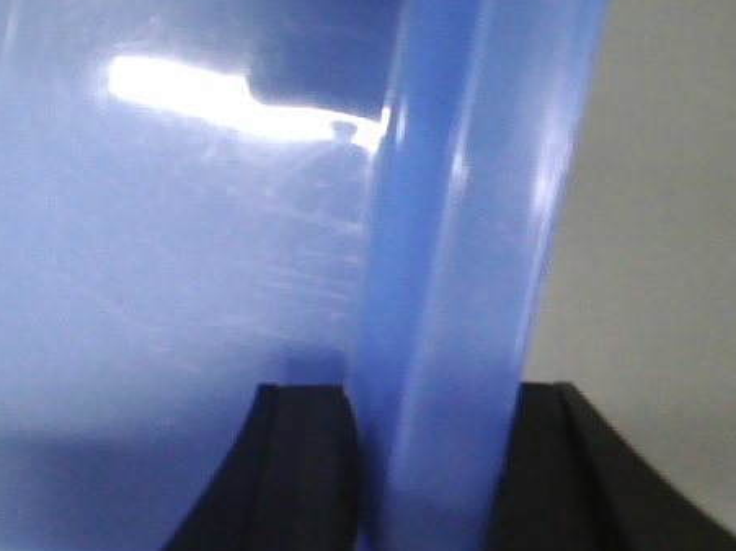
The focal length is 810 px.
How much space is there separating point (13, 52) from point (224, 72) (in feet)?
0.11

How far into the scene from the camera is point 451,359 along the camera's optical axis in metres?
0.09

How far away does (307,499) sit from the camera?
3.39 inches

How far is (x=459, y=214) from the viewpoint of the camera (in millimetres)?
95

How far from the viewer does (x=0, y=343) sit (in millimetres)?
144

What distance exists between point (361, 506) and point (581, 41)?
63 millimetres

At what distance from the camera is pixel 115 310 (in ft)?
0.47

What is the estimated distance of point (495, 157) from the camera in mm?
92

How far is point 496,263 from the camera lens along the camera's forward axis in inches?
3.72

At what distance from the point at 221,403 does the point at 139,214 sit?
0.121ft

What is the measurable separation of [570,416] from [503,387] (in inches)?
0.44

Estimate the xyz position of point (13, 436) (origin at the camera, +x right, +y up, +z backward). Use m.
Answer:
(-0.062, -0.028, -0.148)

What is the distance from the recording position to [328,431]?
9.8 cm

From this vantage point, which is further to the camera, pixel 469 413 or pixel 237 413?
pixel 237 413

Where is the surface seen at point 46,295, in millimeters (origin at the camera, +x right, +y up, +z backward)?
(-55, -3, -142)

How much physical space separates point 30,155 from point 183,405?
50 mm

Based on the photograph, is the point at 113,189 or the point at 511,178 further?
the point at 113,189

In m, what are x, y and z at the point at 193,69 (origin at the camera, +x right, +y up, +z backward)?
(-0.029, 0.035, -0.135)

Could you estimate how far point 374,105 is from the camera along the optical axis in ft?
0.45

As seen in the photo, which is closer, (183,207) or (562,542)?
(562,542)
